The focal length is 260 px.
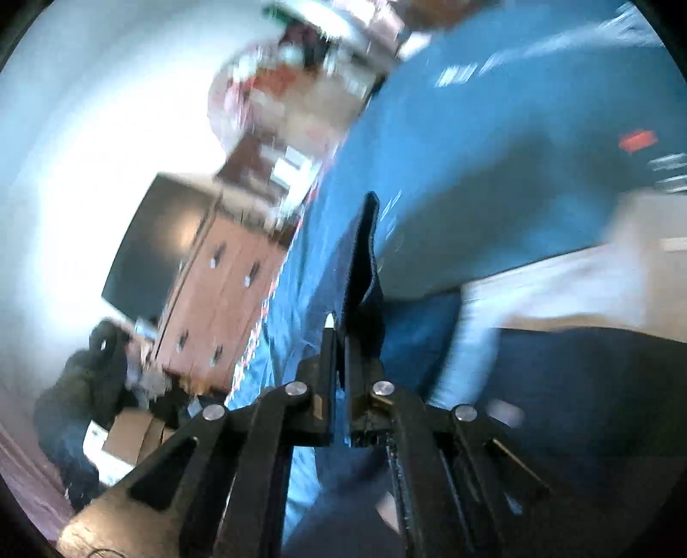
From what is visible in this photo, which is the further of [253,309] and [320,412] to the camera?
[253,309]

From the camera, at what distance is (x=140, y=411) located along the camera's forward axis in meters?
0.92

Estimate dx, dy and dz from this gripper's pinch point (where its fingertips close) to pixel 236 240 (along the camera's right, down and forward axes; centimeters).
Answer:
(-49.6, -21.6, 105.9)

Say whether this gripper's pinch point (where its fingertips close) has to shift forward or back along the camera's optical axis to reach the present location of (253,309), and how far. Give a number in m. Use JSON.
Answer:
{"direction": "forward", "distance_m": 1.085}

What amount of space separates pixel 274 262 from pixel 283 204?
0.43 meters

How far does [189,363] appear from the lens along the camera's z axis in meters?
1.07

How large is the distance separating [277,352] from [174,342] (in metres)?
0.86

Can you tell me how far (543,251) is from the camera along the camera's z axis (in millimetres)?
205

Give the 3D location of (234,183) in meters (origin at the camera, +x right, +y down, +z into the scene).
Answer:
(-0.633, -0.562, 1.417)

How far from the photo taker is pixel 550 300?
6.93 inches

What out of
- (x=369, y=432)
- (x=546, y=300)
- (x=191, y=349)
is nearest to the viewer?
(x=369, y=432)

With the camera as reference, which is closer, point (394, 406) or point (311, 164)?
point (394, 406)

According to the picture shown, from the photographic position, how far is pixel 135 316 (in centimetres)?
114.8

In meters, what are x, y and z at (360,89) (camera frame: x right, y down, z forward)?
(0.139, -1.352, 1.554)

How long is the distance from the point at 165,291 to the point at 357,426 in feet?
4.97

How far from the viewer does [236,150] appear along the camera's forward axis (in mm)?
1391

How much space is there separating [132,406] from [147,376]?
0.20 m

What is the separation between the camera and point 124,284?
1.15m

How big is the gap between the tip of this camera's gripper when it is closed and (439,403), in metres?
0.17

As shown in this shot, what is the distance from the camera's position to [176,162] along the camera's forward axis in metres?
1.30

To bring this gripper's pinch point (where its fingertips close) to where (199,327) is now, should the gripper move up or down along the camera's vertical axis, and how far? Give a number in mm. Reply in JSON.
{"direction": "down", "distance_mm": 196}

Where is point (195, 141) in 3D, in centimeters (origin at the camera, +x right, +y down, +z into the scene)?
(-91.7, -85.8, 132.5)

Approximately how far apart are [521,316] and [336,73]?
2031 millimetres

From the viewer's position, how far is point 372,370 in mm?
89

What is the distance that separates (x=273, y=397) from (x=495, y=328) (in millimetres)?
221

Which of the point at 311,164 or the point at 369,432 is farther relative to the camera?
the point at 311,164

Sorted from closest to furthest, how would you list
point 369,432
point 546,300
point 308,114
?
point 369,432, point 546,300, point 308,114
